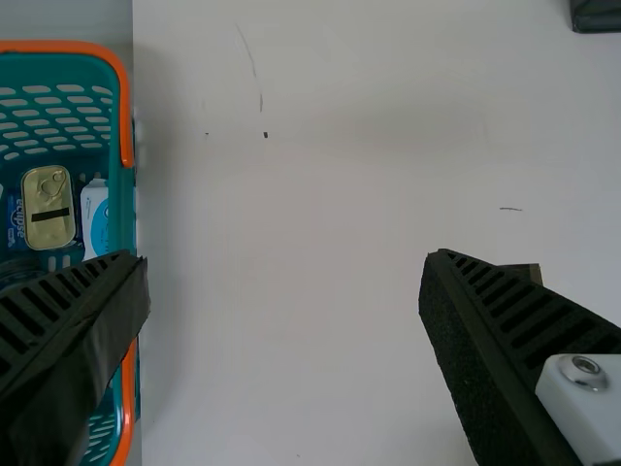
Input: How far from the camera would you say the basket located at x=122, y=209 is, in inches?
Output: 12.0 in
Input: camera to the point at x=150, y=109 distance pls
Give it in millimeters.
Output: 378 mm
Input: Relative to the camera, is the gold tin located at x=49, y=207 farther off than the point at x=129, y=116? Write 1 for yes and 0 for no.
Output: 1
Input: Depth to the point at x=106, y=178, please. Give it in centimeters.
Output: 50.5 cm
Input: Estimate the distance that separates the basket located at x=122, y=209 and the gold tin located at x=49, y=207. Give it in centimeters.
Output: 20.6 cm
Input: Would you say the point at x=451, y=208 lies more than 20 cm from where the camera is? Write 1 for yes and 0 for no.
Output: 1
